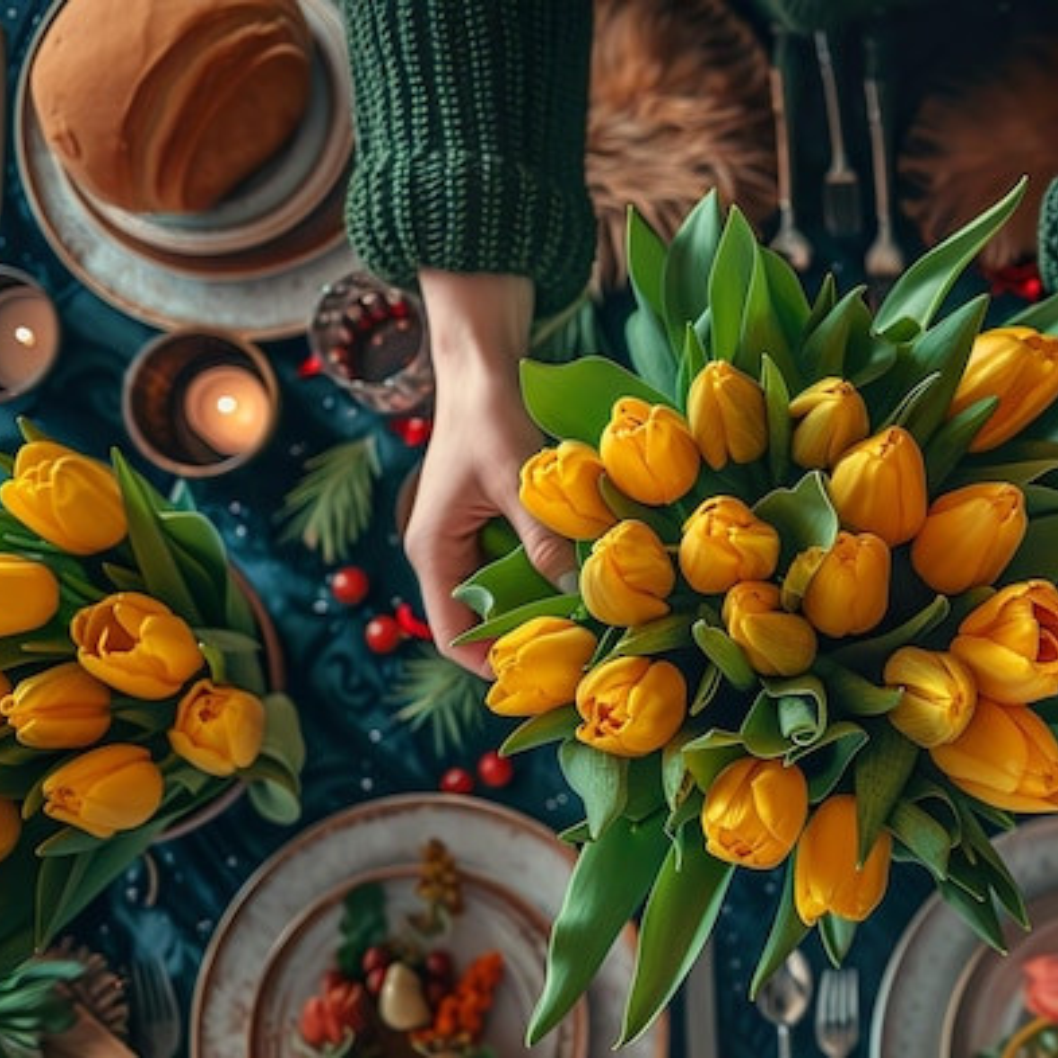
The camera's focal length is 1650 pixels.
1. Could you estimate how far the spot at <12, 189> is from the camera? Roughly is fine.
928mm.
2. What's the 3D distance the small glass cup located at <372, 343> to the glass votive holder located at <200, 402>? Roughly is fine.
106mm.
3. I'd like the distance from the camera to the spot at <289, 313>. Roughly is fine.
898mm.
